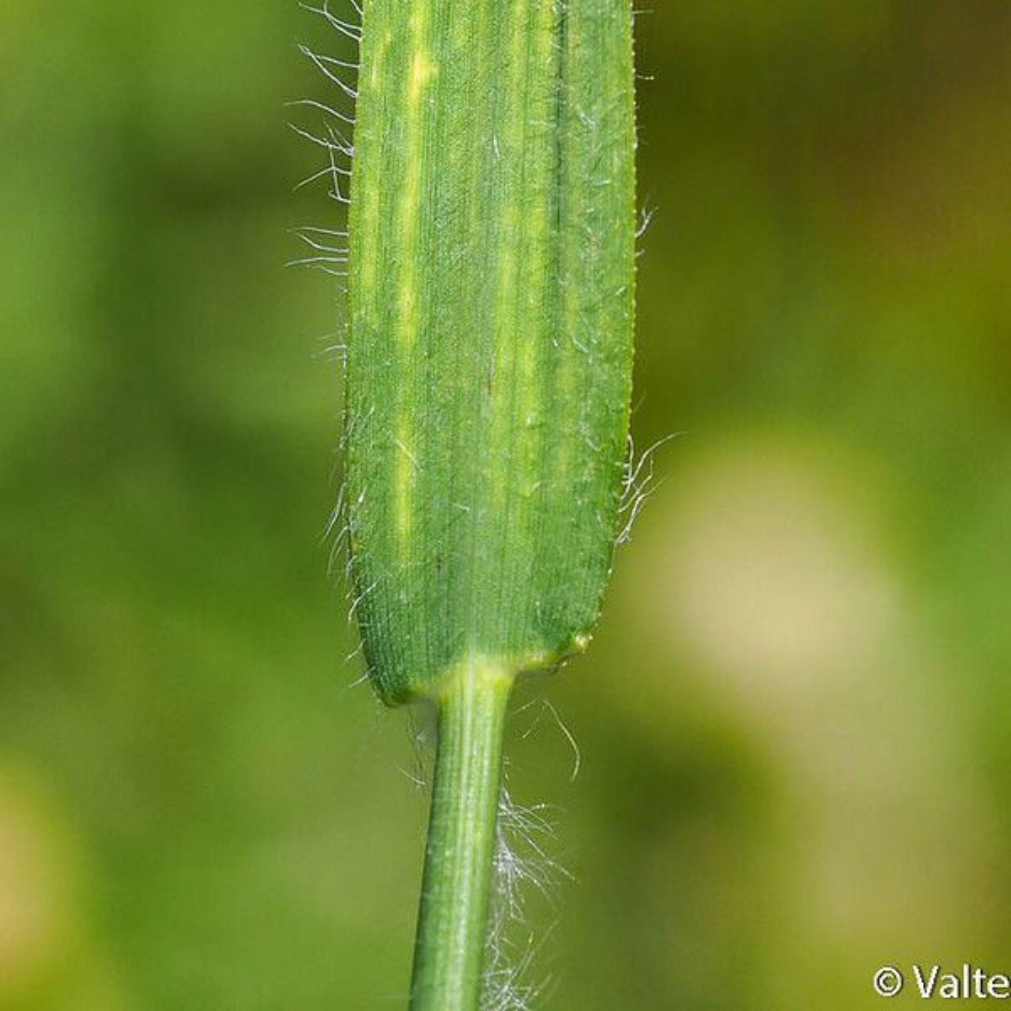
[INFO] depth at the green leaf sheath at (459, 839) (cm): 6.5
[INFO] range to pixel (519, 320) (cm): 7.1
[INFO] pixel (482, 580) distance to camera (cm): 7.0
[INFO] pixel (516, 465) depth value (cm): 7.0
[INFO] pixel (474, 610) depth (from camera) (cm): 7.0
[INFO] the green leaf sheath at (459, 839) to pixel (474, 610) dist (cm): 0.8
